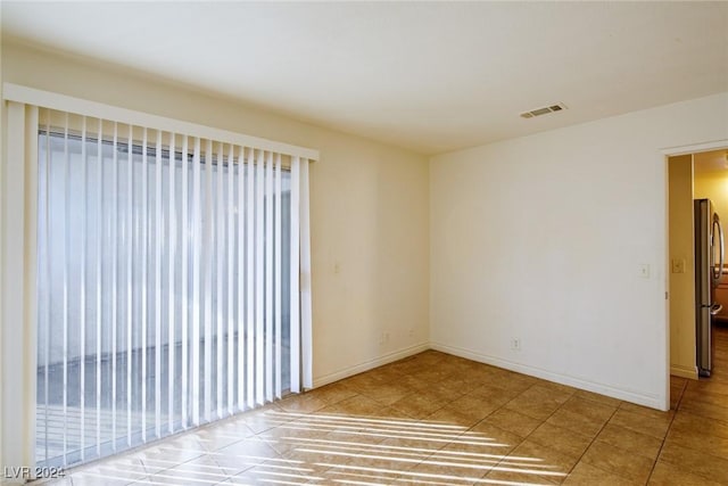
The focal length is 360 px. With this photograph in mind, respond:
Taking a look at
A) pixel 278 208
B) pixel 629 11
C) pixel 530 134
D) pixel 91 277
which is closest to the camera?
pixel 629 11

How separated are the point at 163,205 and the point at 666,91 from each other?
3.87 meters

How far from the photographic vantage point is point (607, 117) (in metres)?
3.30

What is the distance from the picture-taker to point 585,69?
2.39 metres

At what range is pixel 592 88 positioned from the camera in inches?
105

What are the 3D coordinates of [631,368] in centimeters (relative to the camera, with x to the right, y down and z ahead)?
(239, 111, 318)

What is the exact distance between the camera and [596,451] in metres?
2.41

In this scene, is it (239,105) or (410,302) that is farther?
(410,302)

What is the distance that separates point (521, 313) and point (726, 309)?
4497mm

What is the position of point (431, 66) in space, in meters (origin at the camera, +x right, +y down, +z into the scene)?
(0.45, -1.16, 2.35)

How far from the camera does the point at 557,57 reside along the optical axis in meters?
2.23

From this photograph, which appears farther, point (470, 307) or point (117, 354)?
point (470, 307)

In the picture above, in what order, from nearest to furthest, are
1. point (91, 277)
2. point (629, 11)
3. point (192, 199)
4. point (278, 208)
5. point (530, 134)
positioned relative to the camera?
point (629, 11), point (91, 277), point (192, 199), point (278, 208), point (530, 134)

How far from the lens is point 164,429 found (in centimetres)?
261

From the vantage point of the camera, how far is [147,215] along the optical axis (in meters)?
2.50

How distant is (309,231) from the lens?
3.39 meters

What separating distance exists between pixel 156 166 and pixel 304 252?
4.53ft

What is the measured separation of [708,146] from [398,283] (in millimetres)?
3045

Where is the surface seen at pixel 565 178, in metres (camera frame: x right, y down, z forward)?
(2.03, -0.65, 3.58)

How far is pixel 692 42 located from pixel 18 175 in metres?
3.96

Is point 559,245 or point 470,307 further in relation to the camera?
point 470,307

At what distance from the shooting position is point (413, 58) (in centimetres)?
225

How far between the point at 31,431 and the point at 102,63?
229 cm
